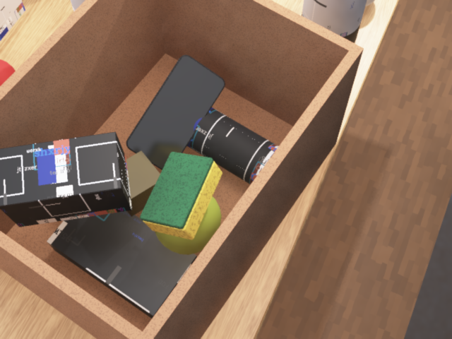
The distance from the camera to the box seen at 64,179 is 0.717 meters.
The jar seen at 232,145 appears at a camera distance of 0.882 meters.
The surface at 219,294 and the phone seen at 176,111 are 0.250 meters apart.
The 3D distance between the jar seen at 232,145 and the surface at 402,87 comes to 1.100 meters.
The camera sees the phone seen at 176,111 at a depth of 0.890 meters.
